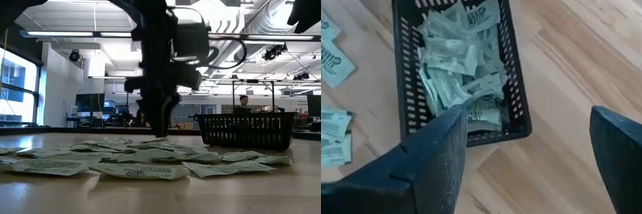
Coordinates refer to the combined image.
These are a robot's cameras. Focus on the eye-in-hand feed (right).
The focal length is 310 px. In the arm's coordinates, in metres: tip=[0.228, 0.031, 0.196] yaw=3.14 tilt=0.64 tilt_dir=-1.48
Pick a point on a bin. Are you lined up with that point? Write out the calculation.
Bin: at (526, 125)
Spot straight below the gripper: (529, 136)
Gap right in the picture: about -0.002 m
Gap up in the picture: about 0.009 m
Picture right, in the arm's axes = (cos(yaw), sin(yaw)) = (cos(3.14), sin(3.14)) = (-1.000, 0.002)
Picture up, in the arm's axes = (-sin(yaw), cos(yaw)) = (-0.002, -1.000)
Move = gap right * picture right + gap up * picture up = -0.002 * (-1.000, 0.002) + 0.009 * (-0.002, -1.000) = (0.002, -0.009) m
Goal = tip + move = (0.228, 0.031) + (0.002, -0.009) = (0.230, 0.022) m
Length of the move = sqrt(0.002^2 + (-0.009)^2) = 0.009 m
Lined up (within 0.02 m)? 0.009 < 0.02, so yes
